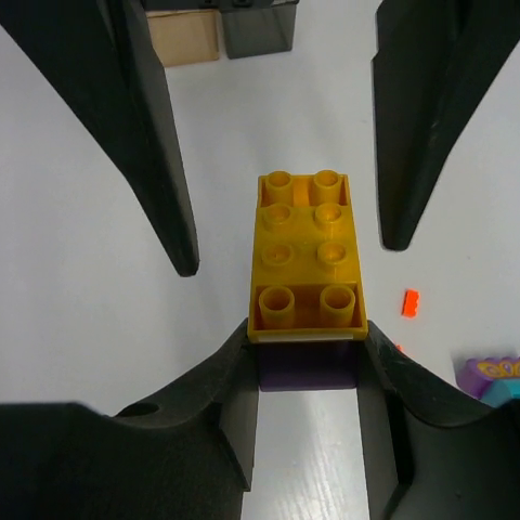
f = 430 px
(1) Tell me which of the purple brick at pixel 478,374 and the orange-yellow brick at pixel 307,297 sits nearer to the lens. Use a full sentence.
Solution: Between the purple brick at pixel 478,374 and the orange-yellow brick at pixel 307,297, the lens is nearest to the orange-yellow brick.
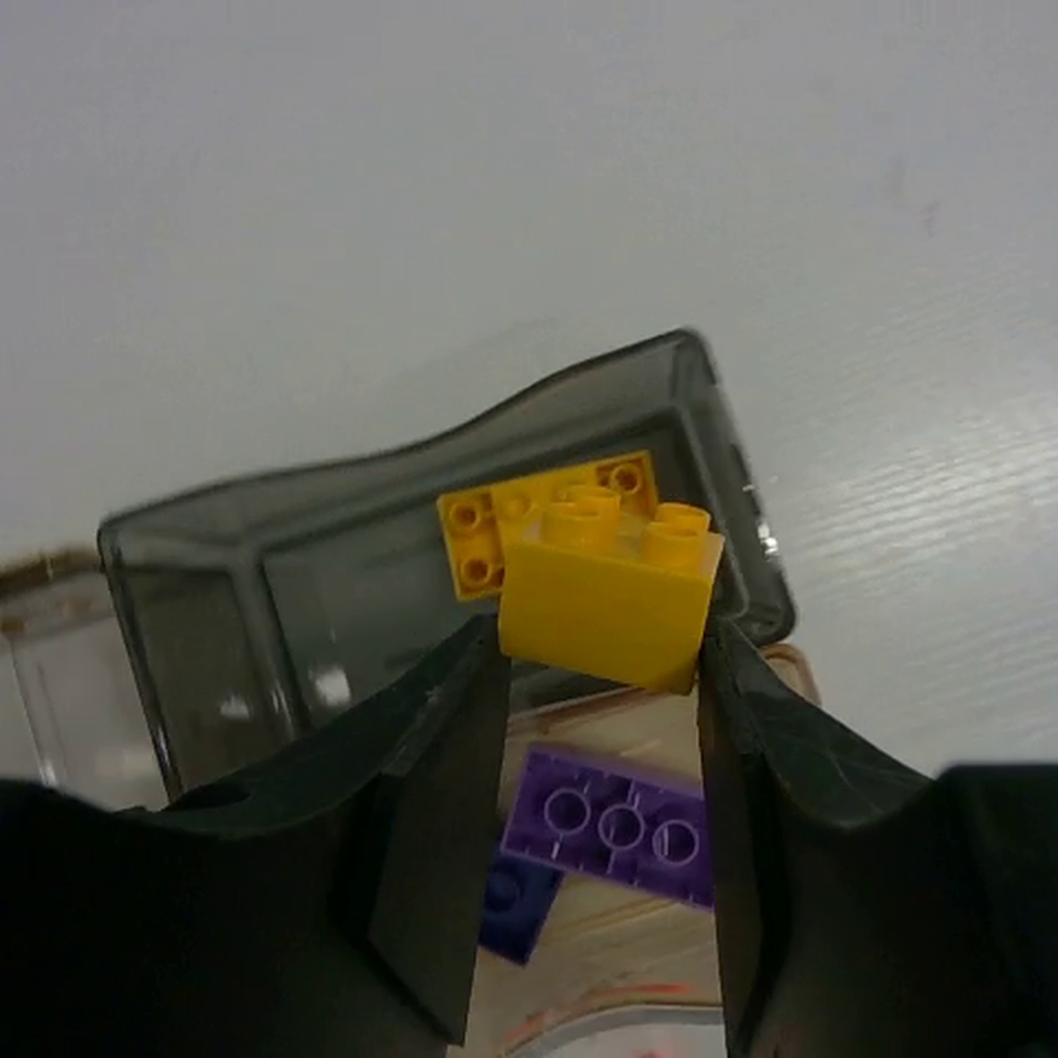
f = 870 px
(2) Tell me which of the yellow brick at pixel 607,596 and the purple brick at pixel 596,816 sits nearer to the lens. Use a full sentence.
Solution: Between the yellow brick at pixel 607,596 and the purple brick at pixel 596,816, the lens is nearest to the yellow brick.
